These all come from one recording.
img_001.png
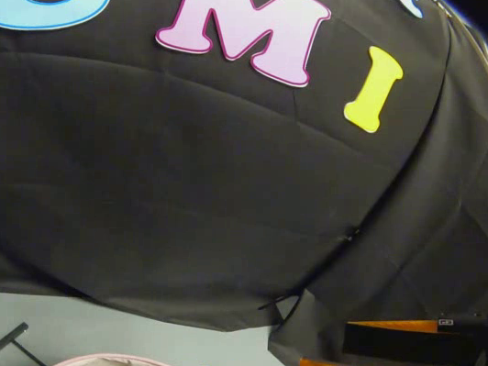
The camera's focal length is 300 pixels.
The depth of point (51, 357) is sixty-seven centimetres.
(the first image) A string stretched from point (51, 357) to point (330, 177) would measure one hundred thirteen centimetres.
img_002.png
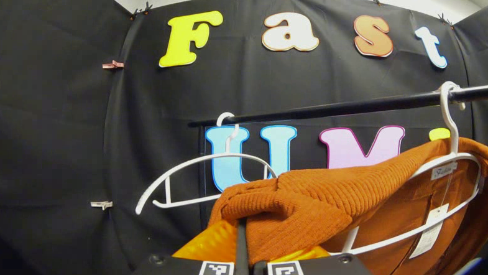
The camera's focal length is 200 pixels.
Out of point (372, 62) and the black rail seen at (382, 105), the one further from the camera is point (372, 62).
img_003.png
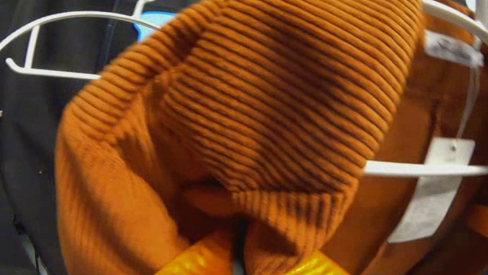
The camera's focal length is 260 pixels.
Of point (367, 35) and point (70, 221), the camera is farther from point (70, 221).
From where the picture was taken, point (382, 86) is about six centimetres away.
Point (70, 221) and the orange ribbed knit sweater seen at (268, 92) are eleven centimetres apart.
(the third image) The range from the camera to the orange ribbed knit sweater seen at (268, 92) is eight centimetres.
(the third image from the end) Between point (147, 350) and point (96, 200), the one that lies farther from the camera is point (147, 350).
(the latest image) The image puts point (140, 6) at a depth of thirty-one centimetres.
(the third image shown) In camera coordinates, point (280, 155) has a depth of eight centimetres.
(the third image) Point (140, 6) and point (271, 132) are thirty-six centimetres apart.
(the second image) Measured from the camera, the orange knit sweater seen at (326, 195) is eleven centimetres away.
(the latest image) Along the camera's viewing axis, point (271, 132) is eight centimetres out.
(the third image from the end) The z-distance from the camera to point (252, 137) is sixty-seven centimetres.
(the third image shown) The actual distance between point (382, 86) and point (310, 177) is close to four centimetres.
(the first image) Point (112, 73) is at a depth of fifty-one centimetres.
